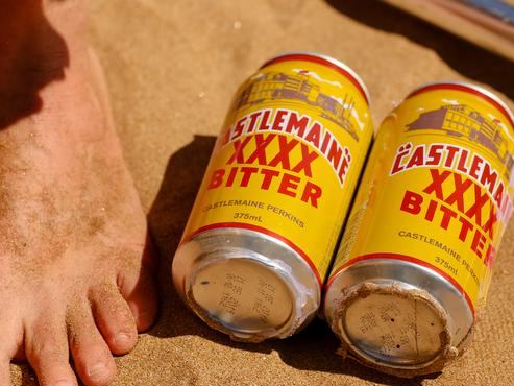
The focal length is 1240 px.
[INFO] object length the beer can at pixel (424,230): 0.123 m.
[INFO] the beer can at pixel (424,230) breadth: 0.062 m.
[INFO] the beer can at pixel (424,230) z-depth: 0.498 m.
